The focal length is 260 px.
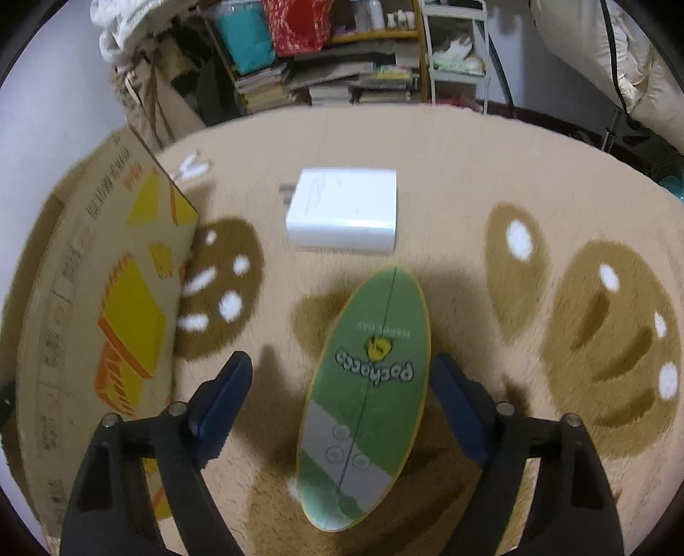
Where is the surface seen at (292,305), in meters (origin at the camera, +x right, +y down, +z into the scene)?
(-0.028, 0.012, 0.148)

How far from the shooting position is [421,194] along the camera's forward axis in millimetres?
169

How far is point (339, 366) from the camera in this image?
0.124 metres

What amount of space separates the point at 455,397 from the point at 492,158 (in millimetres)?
195

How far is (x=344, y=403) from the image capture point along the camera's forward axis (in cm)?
11.5

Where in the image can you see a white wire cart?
[458,51]

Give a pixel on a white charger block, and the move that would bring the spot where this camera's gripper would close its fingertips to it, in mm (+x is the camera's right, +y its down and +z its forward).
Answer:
[344, 210], offset (1, -77, 11)

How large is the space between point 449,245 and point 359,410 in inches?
4.13

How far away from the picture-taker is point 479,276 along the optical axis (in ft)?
0.442

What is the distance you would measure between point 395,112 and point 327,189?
0.165 m

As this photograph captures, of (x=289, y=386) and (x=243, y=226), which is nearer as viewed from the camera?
(x=289, y=386)

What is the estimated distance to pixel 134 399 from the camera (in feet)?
0.338

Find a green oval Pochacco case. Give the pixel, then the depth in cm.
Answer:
[368, 385], 11.7 cm

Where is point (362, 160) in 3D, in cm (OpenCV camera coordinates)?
(1.7, -10.1, 19.8)

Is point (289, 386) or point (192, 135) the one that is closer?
point (289, 386)

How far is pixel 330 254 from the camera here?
0.159 m

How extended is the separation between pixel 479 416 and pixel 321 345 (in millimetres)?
87

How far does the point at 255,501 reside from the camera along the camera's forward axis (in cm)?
9.9

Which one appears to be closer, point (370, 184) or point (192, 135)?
point (370, 184)

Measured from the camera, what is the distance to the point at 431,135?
0.665ft
